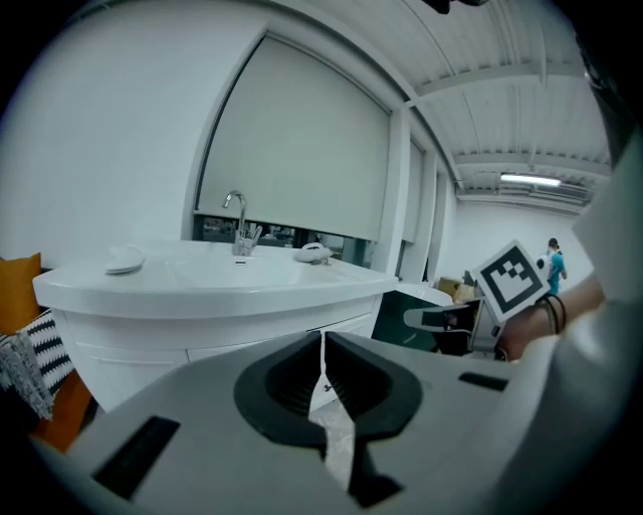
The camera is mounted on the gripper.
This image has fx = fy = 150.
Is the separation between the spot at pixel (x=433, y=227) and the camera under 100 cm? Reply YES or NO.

NO

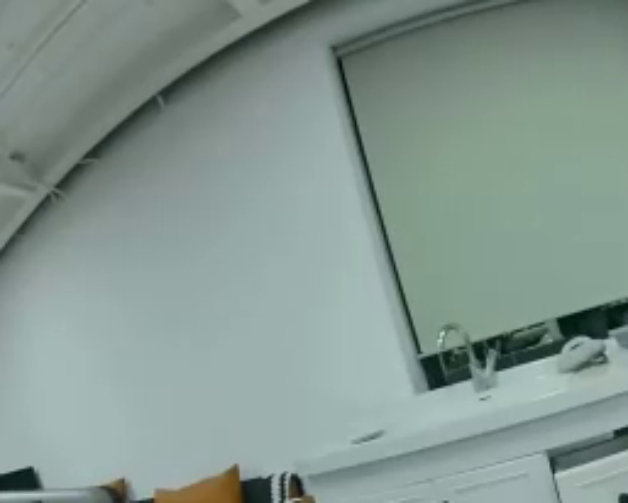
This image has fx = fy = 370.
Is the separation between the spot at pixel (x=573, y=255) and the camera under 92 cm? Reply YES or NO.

NO

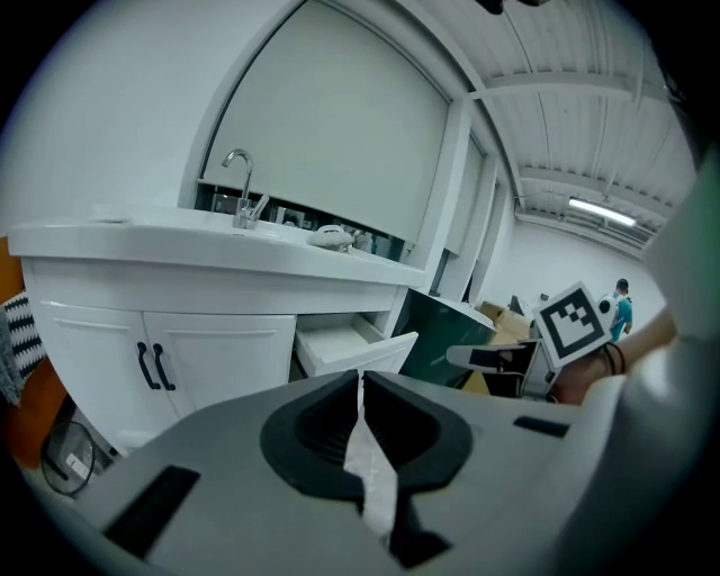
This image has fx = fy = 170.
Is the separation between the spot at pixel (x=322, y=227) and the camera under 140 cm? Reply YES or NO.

YES

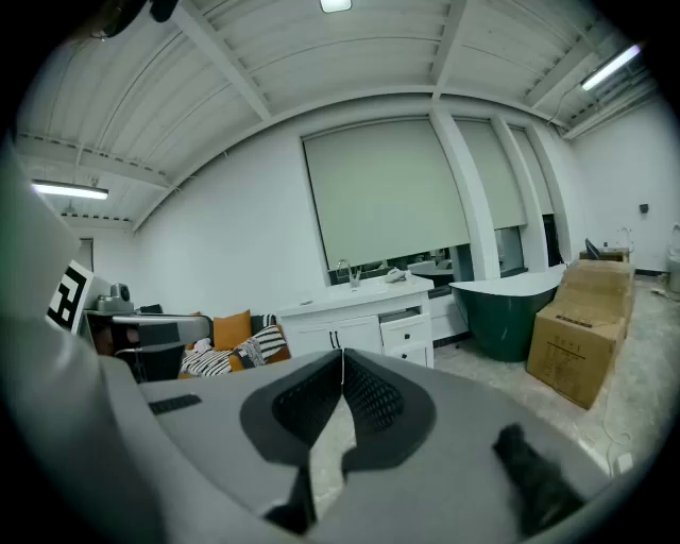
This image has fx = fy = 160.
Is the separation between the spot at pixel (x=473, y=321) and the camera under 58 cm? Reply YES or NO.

NO

